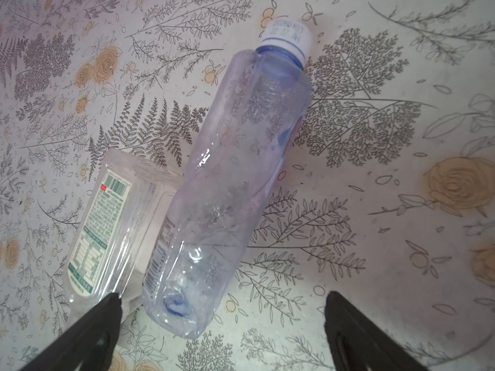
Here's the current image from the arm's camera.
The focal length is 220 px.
Does a push to the left in the image carry the green-white label near 99,233 toward or away from the white cap near 288,37?
A: toward B: away from
-> B
Reading the image from its right edge, does the white cap near 288,37 come later than the green-white label near 99,233?
A: no B: yes
-> A
Which has less clearance from the photo's top edge, the white cap near 288,37 or the green-white label near 99,233?
A: the green-white label B: the white cap
-> B
